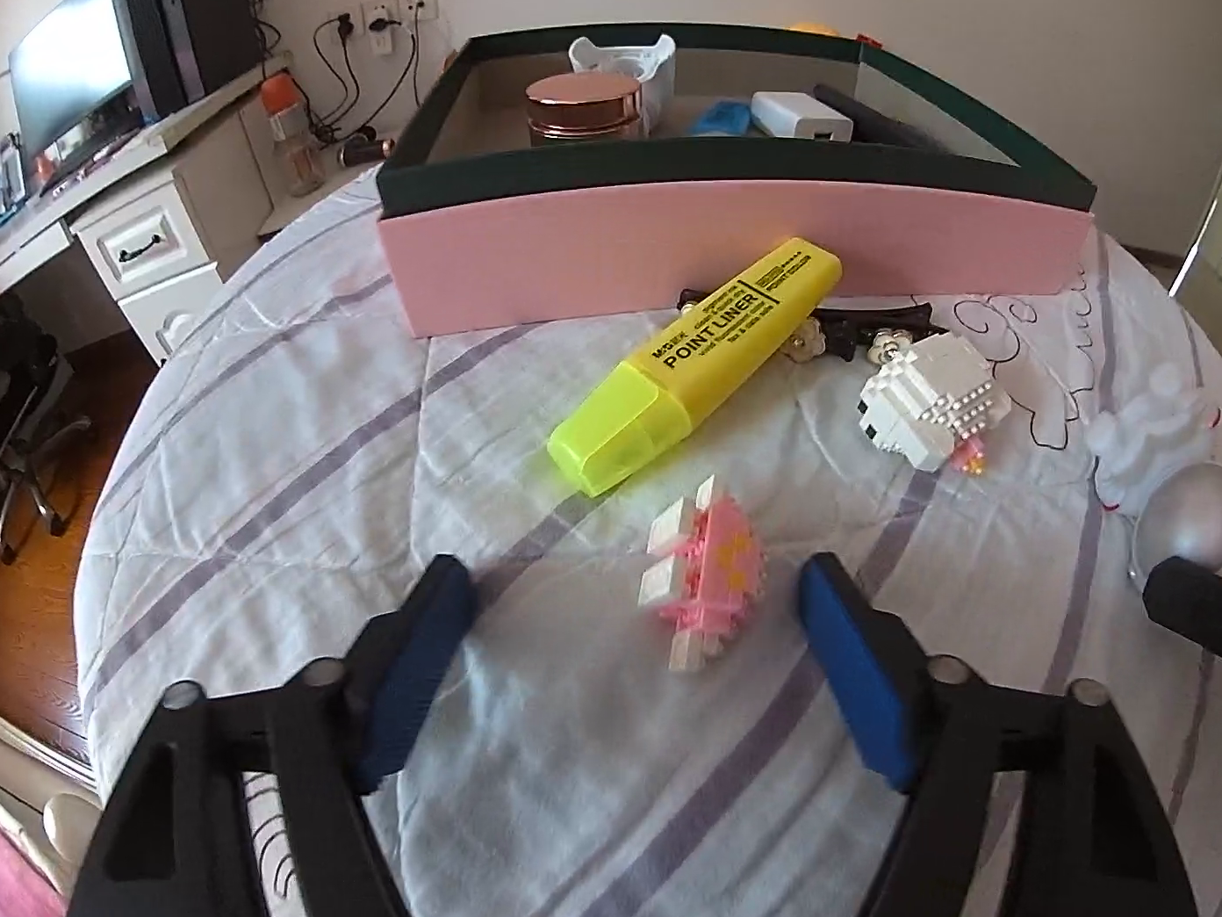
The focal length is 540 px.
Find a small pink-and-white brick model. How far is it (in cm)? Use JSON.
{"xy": [705, 588], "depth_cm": 9.6}
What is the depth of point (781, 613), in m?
0.110
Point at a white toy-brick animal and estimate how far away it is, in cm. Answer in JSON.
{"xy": [933, 404], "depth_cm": 12.1}
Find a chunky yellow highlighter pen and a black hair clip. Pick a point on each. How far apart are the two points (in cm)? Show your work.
Chunky yellow highlighter pen: pixel (696, 369), depth ~ 13.4 cm
Black hair clip: pixel (837, 325), depth ~ 16.0 cm
Gap across the image ~ 5.1 cm
Depth gap = 16.0 - 13.4 = 2.6 cm
Total distance = sqrt(gap across the image**2 + depth gap**2) = sqrt(5.1**2 + 2.6**2) = 5.7 cm
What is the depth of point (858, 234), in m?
0.164
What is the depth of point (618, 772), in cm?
8.9
